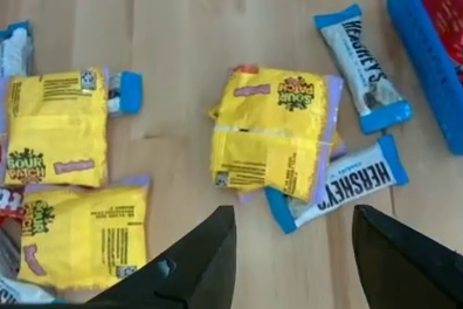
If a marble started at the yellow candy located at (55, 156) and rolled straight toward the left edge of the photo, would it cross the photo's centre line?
no
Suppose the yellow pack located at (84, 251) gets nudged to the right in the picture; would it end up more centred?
yes
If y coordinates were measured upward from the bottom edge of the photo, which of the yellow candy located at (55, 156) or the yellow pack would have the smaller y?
the yellow pack
